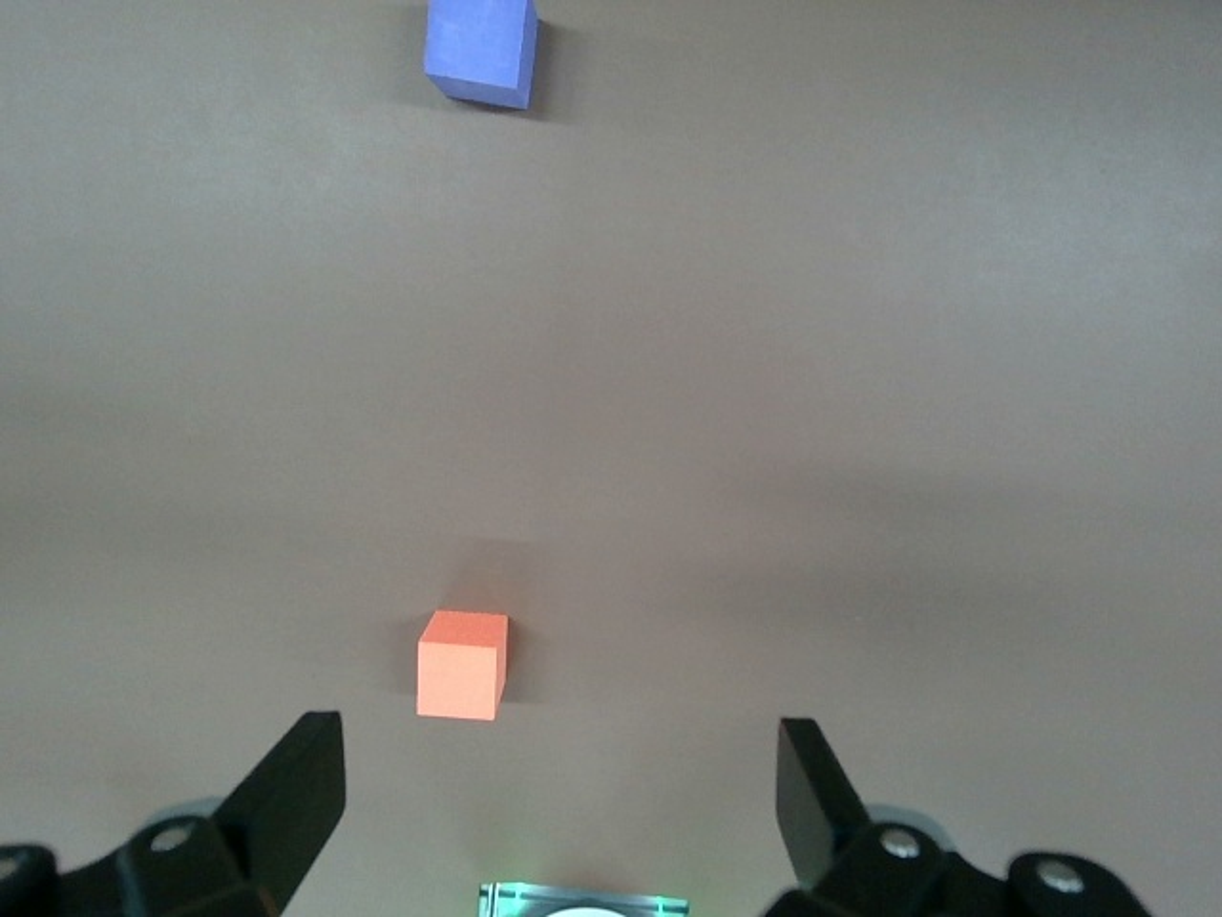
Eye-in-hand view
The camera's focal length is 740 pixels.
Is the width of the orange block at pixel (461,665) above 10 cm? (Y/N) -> N
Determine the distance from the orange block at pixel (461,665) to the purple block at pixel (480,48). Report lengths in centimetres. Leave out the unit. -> 42.8
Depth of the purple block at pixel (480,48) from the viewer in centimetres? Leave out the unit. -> 45.4
